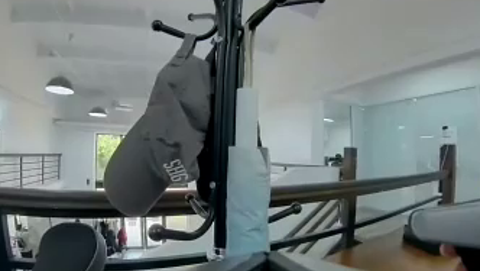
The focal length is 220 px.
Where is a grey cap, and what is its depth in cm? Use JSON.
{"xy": [158, 154], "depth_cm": 30.8}
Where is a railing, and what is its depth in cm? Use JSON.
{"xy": [347, 187], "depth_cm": 103.7}
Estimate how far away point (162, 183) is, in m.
0.33
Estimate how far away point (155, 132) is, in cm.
30.2
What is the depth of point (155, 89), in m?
0.30
